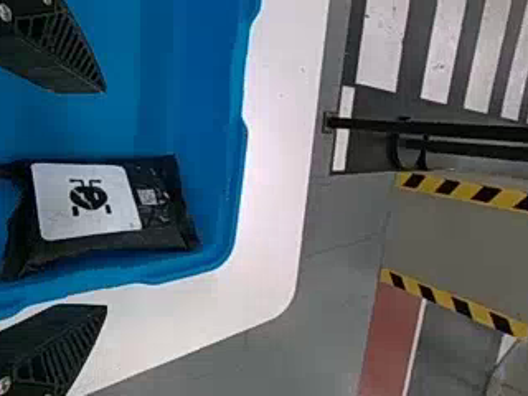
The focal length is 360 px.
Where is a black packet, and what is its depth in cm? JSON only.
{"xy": [165, 235], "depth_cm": 27.1}
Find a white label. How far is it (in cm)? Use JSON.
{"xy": [84, 202], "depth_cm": 24.2}
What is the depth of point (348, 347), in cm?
232.3
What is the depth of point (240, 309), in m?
0.439
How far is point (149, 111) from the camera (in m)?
0.311
